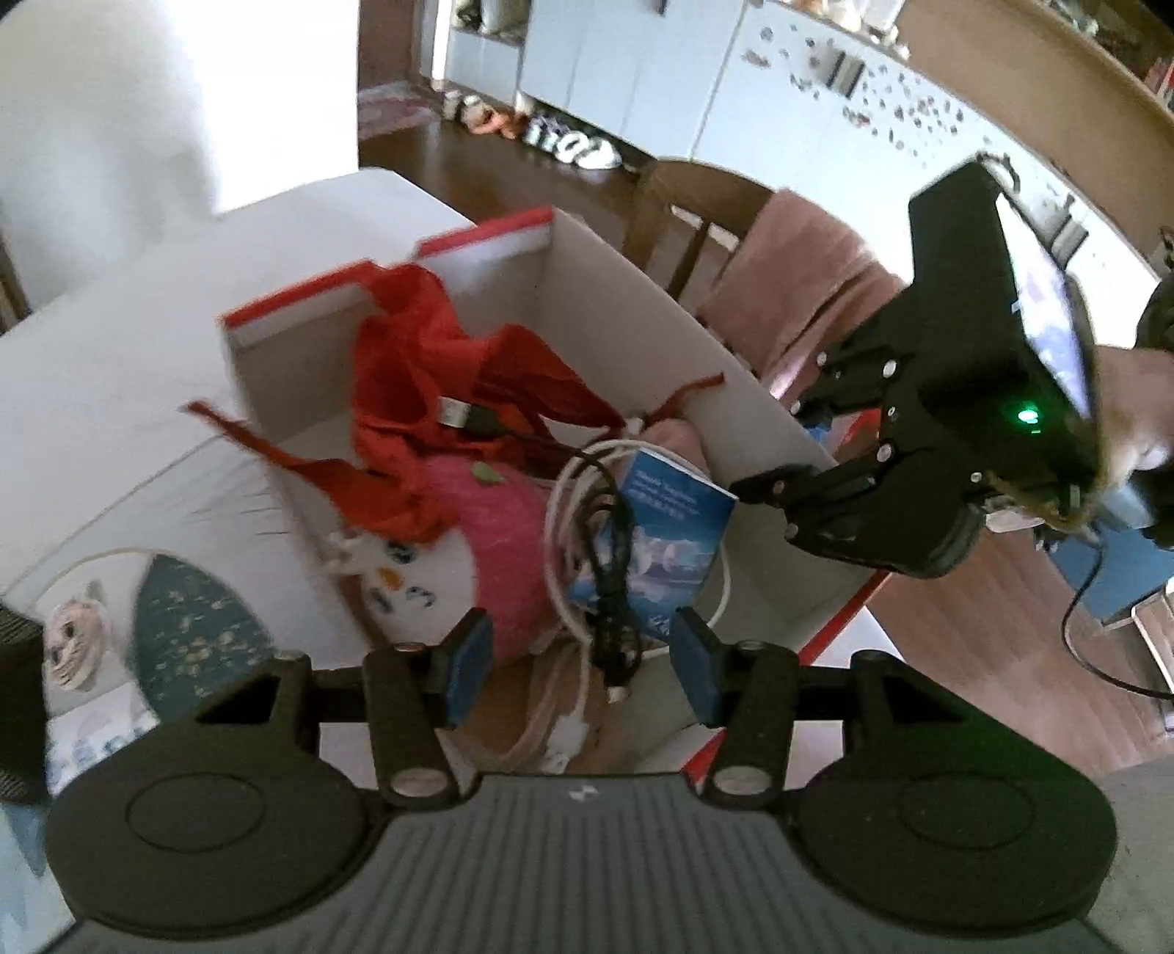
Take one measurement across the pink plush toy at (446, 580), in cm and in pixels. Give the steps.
Real size ≈ 8.8 cm
Opposite edges: (384, 634), (544, 497)
Size in pixels = √((544 − 384)² + (634 − 497)²) = 211 px
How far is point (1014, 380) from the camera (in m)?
0.09
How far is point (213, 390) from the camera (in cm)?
30.9
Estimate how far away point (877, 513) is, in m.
0.17
